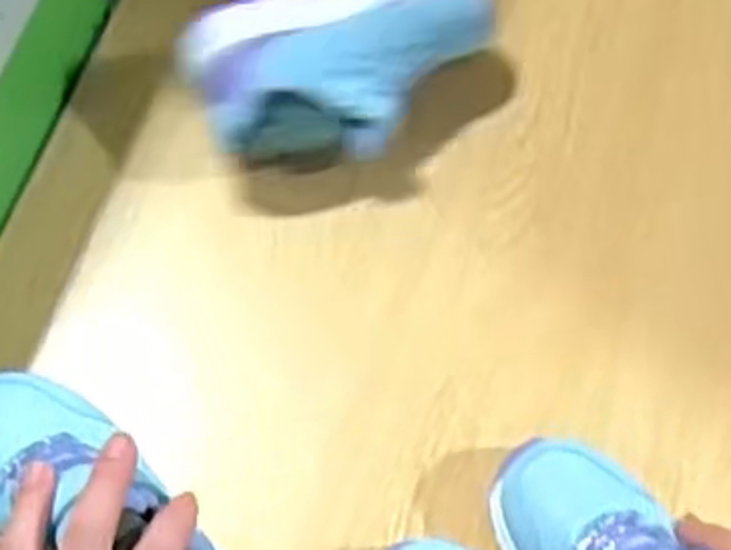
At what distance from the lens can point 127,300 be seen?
24.42 inches

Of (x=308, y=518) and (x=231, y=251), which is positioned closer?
(x=308, y=518)

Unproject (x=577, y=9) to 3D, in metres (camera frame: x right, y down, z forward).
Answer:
(0.126, -0.158, 0.713)

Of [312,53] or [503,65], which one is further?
[503,65]

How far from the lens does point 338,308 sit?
63.3cm

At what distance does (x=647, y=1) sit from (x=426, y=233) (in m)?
0.209

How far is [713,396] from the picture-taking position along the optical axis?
2.026 feet

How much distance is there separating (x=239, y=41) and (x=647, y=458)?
29.5 cm

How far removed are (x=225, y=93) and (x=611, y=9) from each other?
253 millimetres

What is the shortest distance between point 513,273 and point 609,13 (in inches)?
7.30

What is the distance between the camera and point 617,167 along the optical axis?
668 mm

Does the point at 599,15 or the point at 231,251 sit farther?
the point at 599,15

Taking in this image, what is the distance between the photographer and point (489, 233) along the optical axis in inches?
25.52

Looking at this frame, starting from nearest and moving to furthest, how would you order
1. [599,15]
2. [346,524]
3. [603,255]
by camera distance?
1. [346,524]
2. [603,255]
3. [599,15]

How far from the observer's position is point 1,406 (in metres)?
0.551

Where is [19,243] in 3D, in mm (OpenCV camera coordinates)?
(-186, -17, 631)

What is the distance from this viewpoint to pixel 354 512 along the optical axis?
23.02 inches

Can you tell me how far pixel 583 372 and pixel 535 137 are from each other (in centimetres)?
14.4

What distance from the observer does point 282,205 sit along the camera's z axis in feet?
2.145

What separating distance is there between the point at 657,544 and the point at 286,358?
0.212m

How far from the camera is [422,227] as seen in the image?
651mm

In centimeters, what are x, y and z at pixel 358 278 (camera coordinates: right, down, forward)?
(-0.4, 0.2, 64.1)

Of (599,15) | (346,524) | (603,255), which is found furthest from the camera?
(599,15)
